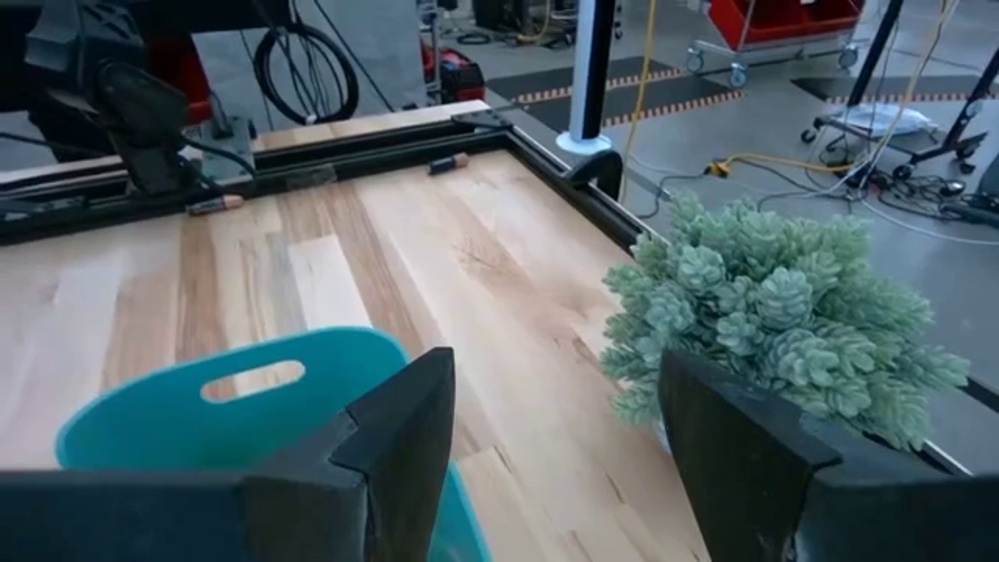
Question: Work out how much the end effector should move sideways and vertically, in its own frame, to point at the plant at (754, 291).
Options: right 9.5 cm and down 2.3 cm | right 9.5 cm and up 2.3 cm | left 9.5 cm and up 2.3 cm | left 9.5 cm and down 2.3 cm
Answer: right 9.5 cm and down 2.3 cm

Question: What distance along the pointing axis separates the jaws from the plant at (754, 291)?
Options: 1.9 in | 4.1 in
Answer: 4.1 in

